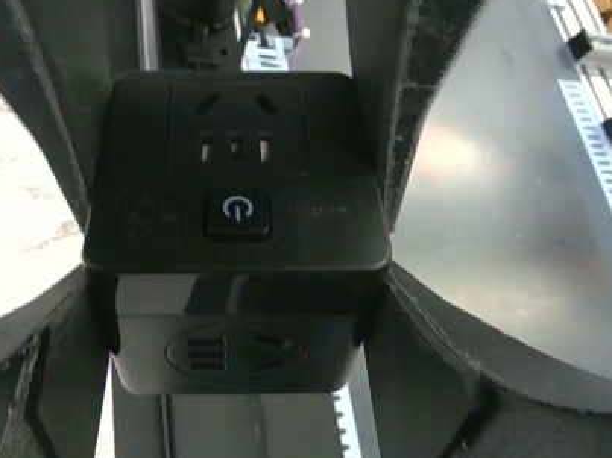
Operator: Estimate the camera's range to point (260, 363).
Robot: 139 millimetres
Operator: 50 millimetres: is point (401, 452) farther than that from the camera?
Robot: yes
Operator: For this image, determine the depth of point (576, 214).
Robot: 608 millimetres
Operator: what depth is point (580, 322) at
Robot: 555 millimetres
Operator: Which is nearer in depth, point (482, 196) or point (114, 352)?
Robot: point (114, 352)
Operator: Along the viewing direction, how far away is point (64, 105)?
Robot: 102 millimetres
